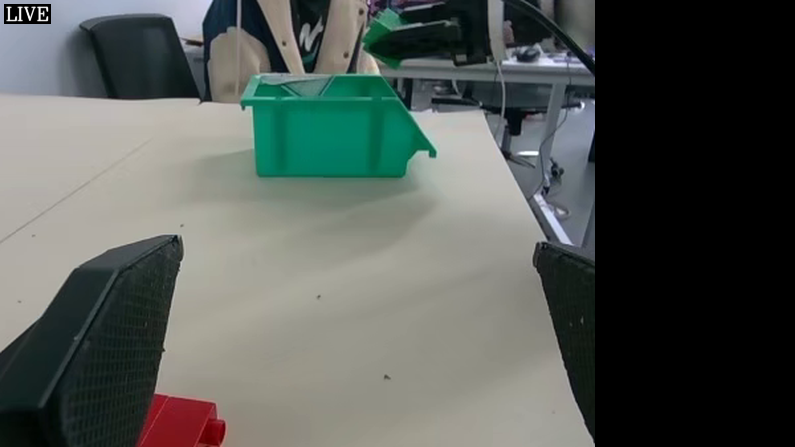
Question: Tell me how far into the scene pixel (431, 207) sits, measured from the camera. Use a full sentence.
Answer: The estimated depth of pixel (431, 207) from the camera is 438 millimeters.

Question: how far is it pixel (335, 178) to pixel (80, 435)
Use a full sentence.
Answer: The 3D distance between pixel (335, 178) and pixel (80, 435) comes to 450 millimeters.

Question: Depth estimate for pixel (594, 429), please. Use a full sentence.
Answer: The scene depth at pixel (594, 429) is 78 millimeters.

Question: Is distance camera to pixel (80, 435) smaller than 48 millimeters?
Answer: no

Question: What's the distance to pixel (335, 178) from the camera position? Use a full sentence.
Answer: Measured from the camera, pixel (335, 178) is 503 millimeters away.

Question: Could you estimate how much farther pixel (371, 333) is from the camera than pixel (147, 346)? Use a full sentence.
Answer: Subtracting the depth of pixel (147, 346) from that of pixel (371, 333) gives 204 millimeters.

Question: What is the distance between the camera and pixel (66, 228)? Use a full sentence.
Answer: Relative to the camera, pixel (66, 228) sits at a depth of 415 millimeters.

